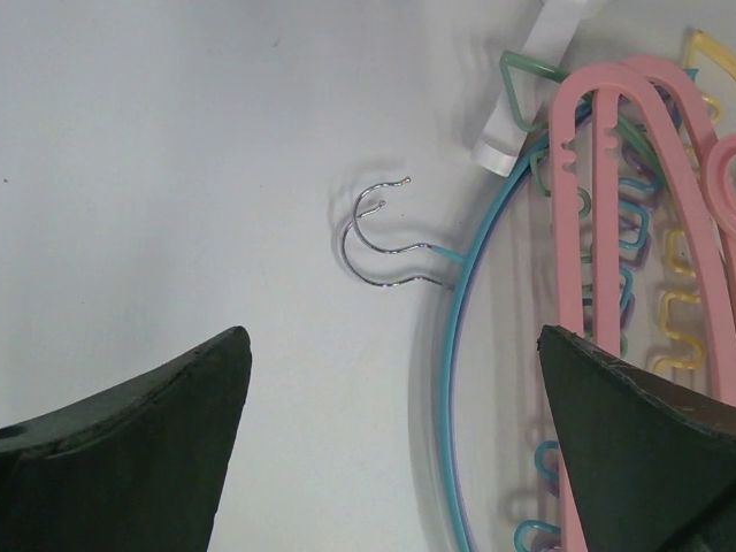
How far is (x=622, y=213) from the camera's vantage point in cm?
34.4

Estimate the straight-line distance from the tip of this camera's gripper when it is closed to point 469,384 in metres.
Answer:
0.185

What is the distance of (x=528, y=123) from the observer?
33.2cm

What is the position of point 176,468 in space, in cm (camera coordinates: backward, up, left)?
(-10.3, -3.9, 3.9)

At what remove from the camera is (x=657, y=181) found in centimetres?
34.7

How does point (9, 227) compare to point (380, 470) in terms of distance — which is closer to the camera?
point (380, 470)

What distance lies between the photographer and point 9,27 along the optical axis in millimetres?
356

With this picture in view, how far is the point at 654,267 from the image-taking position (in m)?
0.338

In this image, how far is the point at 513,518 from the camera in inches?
11.85

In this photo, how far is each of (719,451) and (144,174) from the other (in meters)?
0.349

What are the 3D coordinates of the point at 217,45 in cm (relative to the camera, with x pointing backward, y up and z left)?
(-35.9, 16.5, 10.6)

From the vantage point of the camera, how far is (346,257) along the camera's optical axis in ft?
1.081

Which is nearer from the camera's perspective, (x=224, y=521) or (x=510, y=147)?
(x=224, y=521)

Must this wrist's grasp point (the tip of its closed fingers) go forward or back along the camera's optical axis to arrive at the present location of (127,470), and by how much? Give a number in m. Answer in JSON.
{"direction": "back", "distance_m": 0.064}

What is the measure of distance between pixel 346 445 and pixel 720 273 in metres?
0.259

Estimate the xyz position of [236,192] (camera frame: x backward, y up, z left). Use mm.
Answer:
(-337, 56, 87)

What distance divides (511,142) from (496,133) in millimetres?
12

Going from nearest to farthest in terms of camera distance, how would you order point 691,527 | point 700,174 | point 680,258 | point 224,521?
point 691,527
point 224,521
point 700,174
point 680,258

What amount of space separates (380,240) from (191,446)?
237 millimetres

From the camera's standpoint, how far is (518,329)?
12.79 inches

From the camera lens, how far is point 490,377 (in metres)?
0.318

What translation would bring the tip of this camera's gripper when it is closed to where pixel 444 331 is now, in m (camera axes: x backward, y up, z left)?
(-0.173, -0.018, -0.042)

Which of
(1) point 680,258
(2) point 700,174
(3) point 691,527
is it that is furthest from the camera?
(1) point 680,258

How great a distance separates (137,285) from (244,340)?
20.3 cm

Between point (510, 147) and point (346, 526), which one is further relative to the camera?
point (510, 147)

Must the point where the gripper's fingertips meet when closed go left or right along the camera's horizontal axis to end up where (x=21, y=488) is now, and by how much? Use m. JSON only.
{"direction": "left", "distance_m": 0.051}

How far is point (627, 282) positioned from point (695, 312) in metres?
0.057
